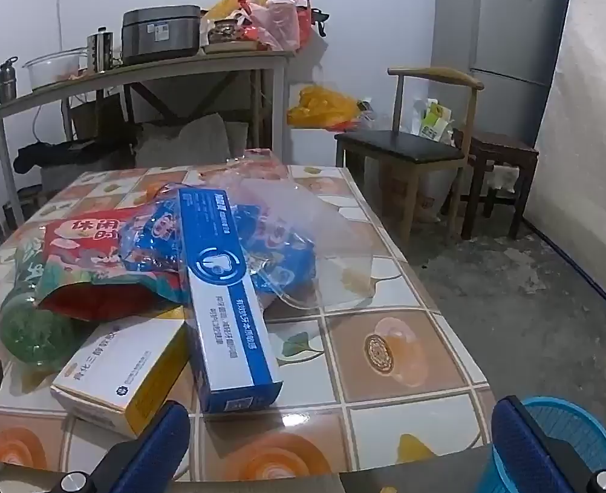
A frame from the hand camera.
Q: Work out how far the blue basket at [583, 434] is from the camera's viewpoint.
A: 0.450 meters
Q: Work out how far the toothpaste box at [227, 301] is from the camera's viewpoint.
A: 0.247 meters
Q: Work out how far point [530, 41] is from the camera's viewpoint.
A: 1.534 meters
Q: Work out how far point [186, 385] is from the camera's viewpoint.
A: 0.247 meters
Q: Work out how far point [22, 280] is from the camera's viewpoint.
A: 0.253 meters
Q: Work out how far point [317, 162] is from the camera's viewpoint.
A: 1.948 meters
